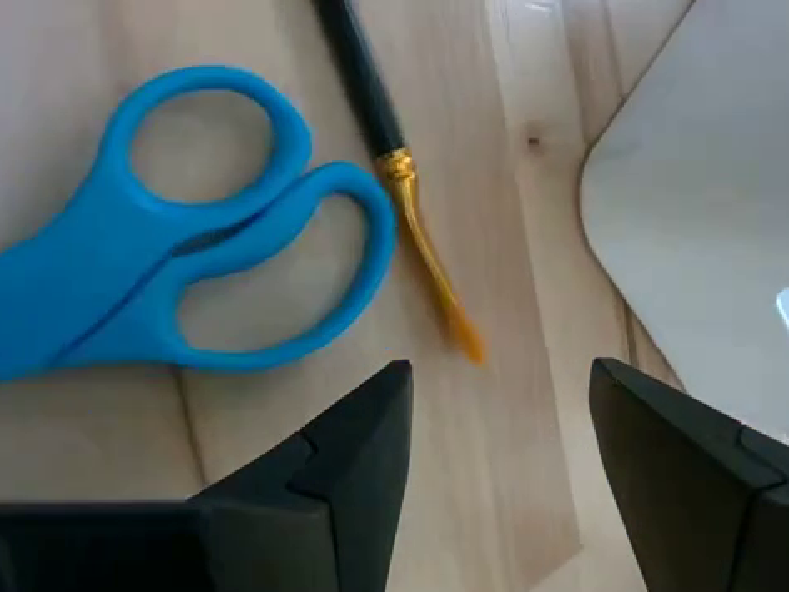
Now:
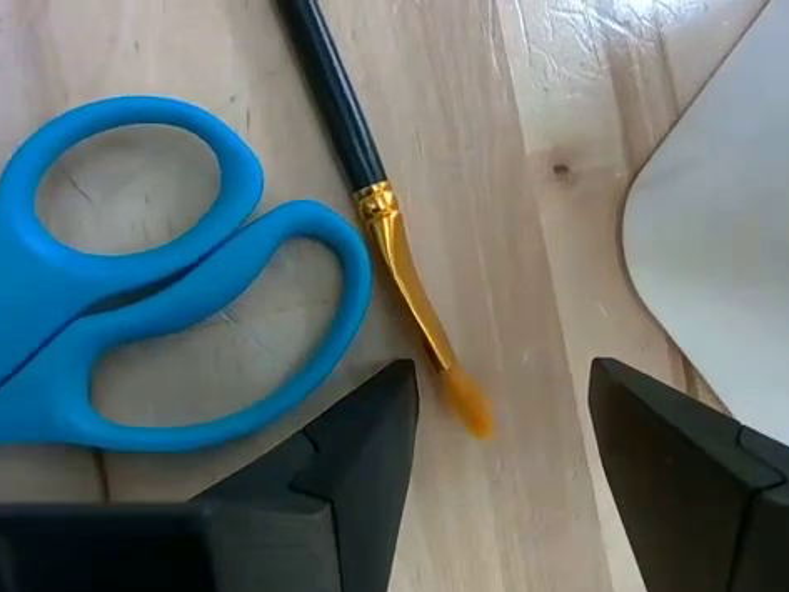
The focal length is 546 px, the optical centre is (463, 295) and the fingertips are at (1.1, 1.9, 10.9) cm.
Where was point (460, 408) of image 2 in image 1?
[462, 344]
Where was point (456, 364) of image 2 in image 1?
[460, 305]
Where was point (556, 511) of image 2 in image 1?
[530, 423]
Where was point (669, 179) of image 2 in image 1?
[617, 153]
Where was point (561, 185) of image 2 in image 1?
[533, 155]
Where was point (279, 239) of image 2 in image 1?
[320, 196]
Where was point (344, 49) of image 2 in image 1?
[366, 29]
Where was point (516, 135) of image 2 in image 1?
[499, 110]
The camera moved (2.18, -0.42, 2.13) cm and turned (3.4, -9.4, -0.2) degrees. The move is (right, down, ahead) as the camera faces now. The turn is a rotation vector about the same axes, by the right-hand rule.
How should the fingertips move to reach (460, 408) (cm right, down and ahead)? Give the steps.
Match in image 1: (462, 344)
Lens distortion: small
With the camera's turn undone = (462, 344) rotated by (-3.4, 9.4, 0.2) degrees = (552, 378)
Parallax in x = 552 - 460 = 92 px
Pixels from centre = 552 - 463 = 89 px
Depth = (focal length · move right - pixels from centre · move ahead) / parallax = (546 · 2.18 - 89 · 2.13) / 92 = (1190.28 - 189.57) / 92 = 1000.71 / 92 = 10.9 cm
Right of the camera = (x - centre x) · depth / focal length = (460 - 463) · 10.9 / 546 = -0.1 cm
Down from the camera = (y - centre y) · depth / focal length = (408 - 295) · 10.9 / 546 = 2.3 cm
From the fingertips = (right, down, depth) - fingertips = (-0.1, 2.3, 10.9) - (1.1, 1.9, 10.9) = (-1.2, 0.4, 0.0) cm
Between the fingers? yes
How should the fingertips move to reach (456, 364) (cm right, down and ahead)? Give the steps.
Match in image 1: (460, 305)
Lens distortion: small
With the camera's turn undone = (460, 305) rotated by (-3.4, 9.4, 0.2) degrees = (550, 338)
Parallax in x = 550 - 456 = 94 px
Pixels from centre = 550 - 463 = 87 px
Depth = (focal length · move right - pixels from centre · move ahead) / parallax = (546 · 2.18 - 87 · 2.13) / 94 = (1190.28 - 185.31) / 94 = 1004.97 / 94 = 10.7 cm
Right of the camera = (x - centre x) · depth / focal length = (456 - 463) · 10.7 / 546 = -0.1 cm
Down from the camera = (y - centre y) · depth / focal length = (364 - 295) · 10.7 / 546 = 1.4 cm
From the fingertips = (right, down, depth) - fingertips = (-0.1, 1.4, 10.7) - (1.1, 1.9, 10.9) = (-1.2, -0.5, -0.2) cm
Between the fingers? yes
